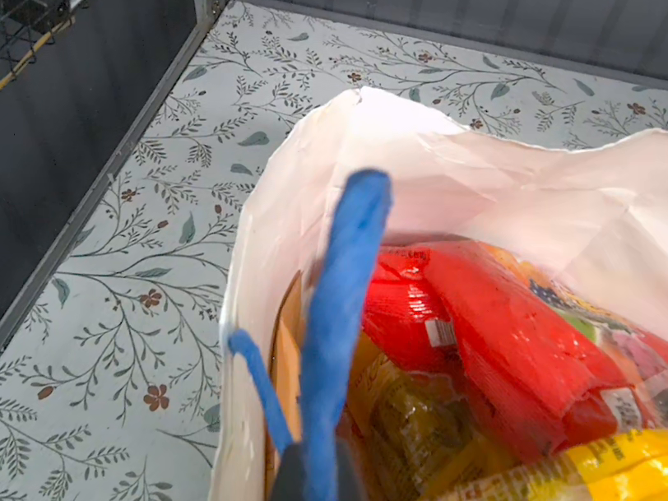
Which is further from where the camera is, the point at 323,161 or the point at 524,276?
the point at 524,276

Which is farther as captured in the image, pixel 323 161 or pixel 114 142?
pixel 114 142

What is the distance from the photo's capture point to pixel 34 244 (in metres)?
0.50

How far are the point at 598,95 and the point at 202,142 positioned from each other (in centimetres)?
44.2

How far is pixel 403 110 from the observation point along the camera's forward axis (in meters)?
0.19

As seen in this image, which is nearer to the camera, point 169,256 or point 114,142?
point 169,256

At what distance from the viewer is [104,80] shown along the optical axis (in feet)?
1.75

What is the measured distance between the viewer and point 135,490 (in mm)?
384

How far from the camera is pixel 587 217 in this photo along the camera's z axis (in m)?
0.23

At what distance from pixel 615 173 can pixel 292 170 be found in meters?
0.13

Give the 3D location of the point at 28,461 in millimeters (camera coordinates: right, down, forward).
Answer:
(-206, 128, 388)

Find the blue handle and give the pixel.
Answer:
[344,280]

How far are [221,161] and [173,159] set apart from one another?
4.7 cm

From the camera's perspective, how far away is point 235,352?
0.481 feet

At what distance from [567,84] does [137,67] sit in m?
0.49

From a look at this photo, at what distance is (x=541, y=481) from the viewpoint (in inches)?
6.07

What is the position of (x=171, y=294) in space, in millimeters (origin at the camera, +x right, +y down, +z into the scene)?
(-133, 31, 456)

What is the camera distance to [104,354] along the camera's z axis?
42.7 cm
